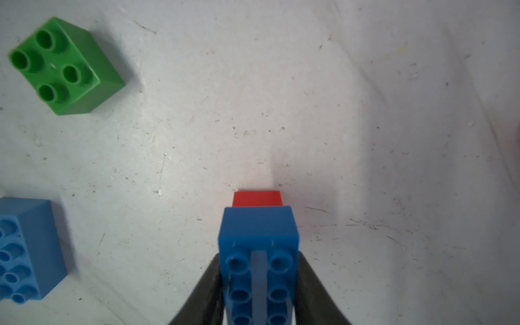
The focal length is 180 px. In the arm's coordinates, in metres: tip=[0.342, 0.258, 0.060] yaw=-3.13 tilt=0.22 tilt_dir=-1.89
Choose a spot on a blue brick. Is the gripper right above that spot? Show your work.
Blue brick: pixel (259, 238)
Where the gripper would land: (258, 263)
Gap right in the image: about -0.001 m
Gap up in the image: about 0.027 m
Image right, in the arm's axes = (cos(yaw), sin(yaw)) = (cos(-3.13), sin(-3.13)) = (-1.000, -0.012)
Image up, in the arm's axes = (-sin(yaw), cos(yaw)) = (0.012, -1.000)
Move = gap right * image right + gap up * image up = -0.001 * (-1.000, -0.012) + 0.027 * (0.012, -1.000) = (0.001, -0.027) m
Target = tip + move = (0.342, 0.258) + (0.001, -0.027) = (0.343, 0.231) m
Distance to move = sqrt(0.001^2 + (-0.027)^2) = 0.027 m
Lined up (within 0.02 m)? 0.027 >= 0.02, so no
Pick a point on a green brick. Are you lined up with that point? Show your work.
Green brick: pixel (60, 60)
Where the gripper would land: (258, 263)
Gap right in the image: about -0.098 m
Gap up in the image: about 0.095 m
Image right, in the arm's axes = (cos(yaw), sin(yaw)) = (cos(-3.13), sin(-3.13)) = (-1.000, -0.012)
Image up, in the arm's axes = (-sin(yaw), cos(yaw)) = (0.012, -1.000)
Move = gap right * image right + gap up * image up = -0.098 * (-1.000, -0.012) + 0.095 * (0.012, -1.000) = (0.099, -0.094) m
Target = tip + move = (0.342, 0.258) + (0.099, -0.094) = (0.441, 0.164) m
Distance to move = sqrt(0.099^2 + (-0.094)^2) = 0.137 m
Lined up (within 0.02 m)? 0.137 >= 0.02, so no
